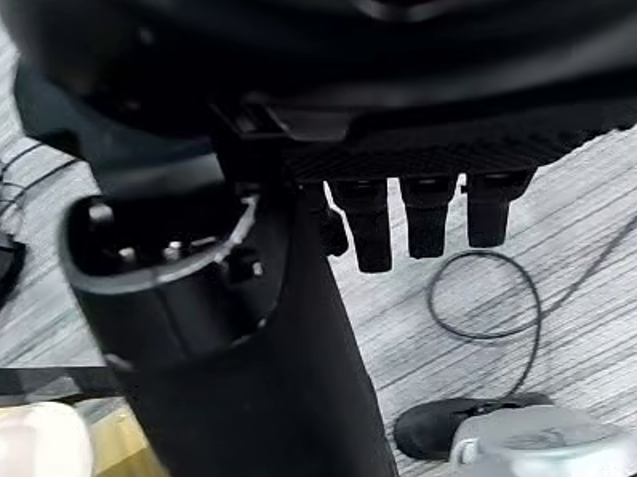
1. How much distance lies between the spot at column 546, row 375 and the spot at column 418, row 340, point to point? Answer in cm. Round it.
16
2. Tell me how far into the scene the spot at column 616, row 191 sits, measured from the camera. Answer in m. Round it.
0.54
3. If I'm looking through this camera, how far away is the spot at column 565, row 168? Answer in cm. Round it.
56
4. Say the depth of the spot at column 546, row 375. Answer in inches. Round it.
20
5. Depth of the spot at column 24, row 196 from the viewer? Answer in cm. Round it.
88
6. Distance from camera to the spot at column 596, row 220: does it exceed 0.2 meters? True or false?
True.
